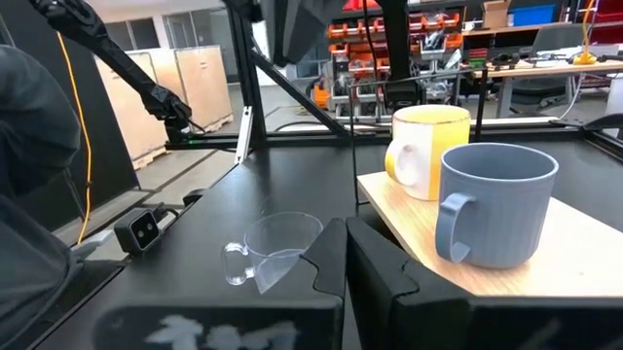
Question: 100 millimeters wide hole, the blue-grey mug at 496,190 pass or not
Write 1 for yes and 0 for no.
Answer: 1

Question: How far is the handle at 453,251 from where the picture was taken? Roughly is fine. Reply in plain English.
Answer: Close to 256 millimeters.

Question: Find the distance between the blue-grey mug at 496,190 and the handle at 453,251. Roughly is fine. Reply in plain English.
Answer: About 61 millimeters.

